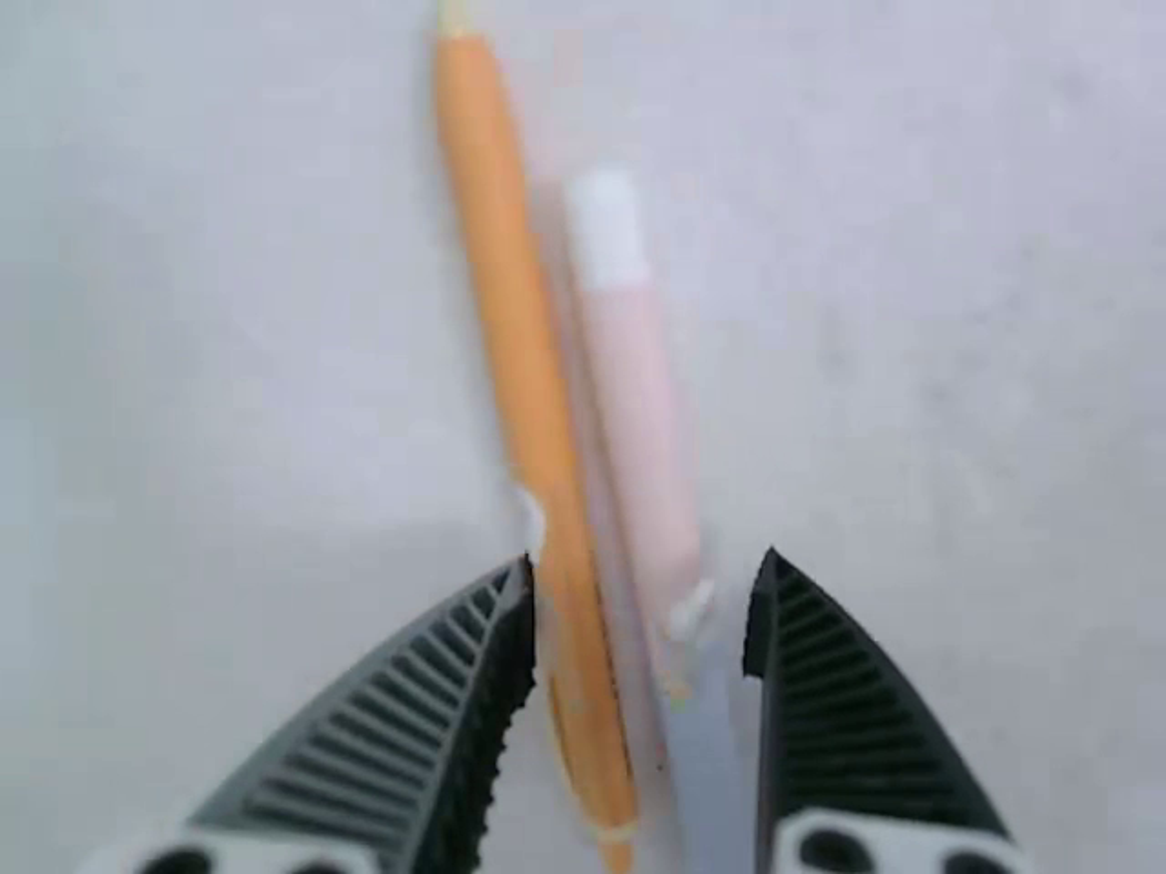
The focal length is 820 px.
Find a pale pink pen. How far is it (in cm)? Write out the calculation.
Position in the image: (616, 301)
Endpoints: (622, 531), (699, 516)
Apparent size = sqrt((699 - 622)**2 + (531 - 516)**2) = 78 px
Actual size ~ 1.3 cm
Distance from the camera = focal length * actual size / apparent size = 820 * 1.3 / 78 = 13.7 cm
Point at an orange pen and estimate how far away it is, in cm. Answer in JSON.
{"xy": [476, 122], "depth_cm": 11.9}
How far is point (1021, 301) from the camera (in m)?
0.12
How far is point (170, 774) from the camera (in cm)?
17.4
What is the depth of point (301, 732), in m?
0.09
